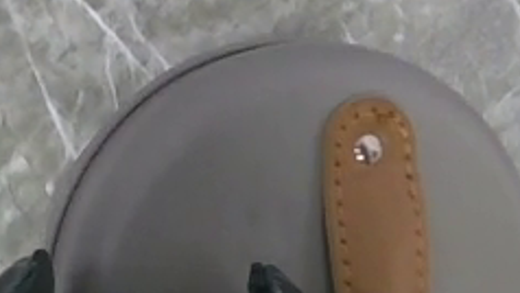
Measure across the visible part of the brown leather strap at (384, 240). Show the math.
True span ~ 1.9 cm
Endpoints: (328, 246), (426, 236)
Span in the image = sqrt((426 - 328)**2 + (246 - 236)**2) = 99 px
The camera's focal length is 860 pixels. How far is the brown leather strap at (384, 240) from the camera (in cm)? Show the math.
Distance = focal length * true span / span in the image = 860 * 1.9 / 99 = 16.5 cm
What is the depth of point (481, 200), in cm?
17.4
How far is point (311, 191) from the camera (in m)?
0.161
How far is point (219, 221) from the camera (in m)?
0.157
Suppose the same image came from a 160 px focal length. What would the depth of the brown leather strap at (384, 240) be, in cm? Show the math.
Distance = focal length * true span / span in the image = 160 * 1.9 / 99 = 3.1 cm
